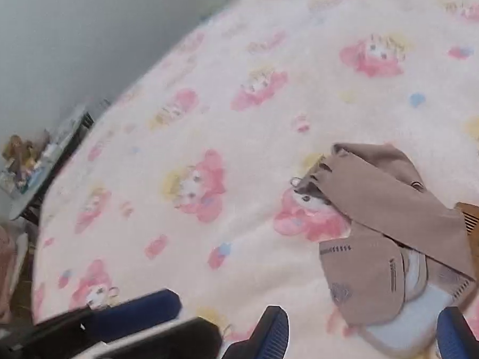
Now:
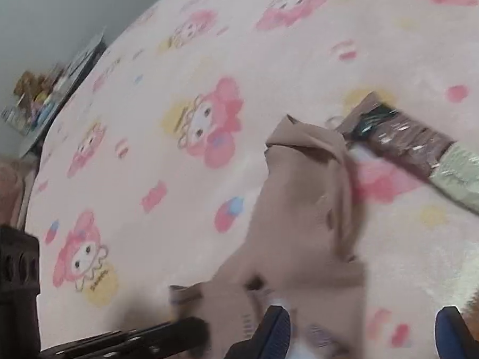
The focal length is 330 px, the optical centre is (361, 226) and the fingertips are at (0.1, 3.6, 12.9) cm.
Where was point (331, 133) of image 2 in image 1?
[293, 189]
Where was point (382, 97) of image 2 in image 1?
[330, 158]
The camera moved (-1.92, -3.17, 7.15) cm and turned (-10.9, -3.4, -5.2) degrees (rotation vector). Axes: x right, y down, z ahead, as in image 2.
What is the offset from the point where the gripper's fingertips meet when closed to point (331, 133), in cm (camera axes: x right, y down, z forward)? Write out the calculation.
Match in image 1: (293, 189)
Lens distortion: too large to triangulate
Depth by eye ≈ 20.0 cm
Right of the camera ≈ -1.9 cm
Down from the camera ≈ -5.9 cm
From the fingertips = (right, down, depth) − fingertips = (-1.9, -5.9, 20.0) − (0.1, 3.6, 12.9) = (-2.0, -9.5, 7.1) cm
Would closing now pinch that exact spot? no
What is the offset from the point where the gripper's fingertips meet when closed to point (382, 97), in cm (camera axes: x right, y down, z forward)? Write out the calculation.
Match in image 1: (330, 158)
Lens distortion: too large to triangulate
Depth by eye ≈ 23.0 cm
Right of the camera ≈ 1.6 cm
Down from the camera ≈ -9.6 cm
From the fingertips = (right, down, depth) − fingertips = (1.6, -9.6, 23.0) − (0.1, 3.6, 12.9) = (1.5, -13.2, 10.1) cm
Would closing now pinch that exact spot? no
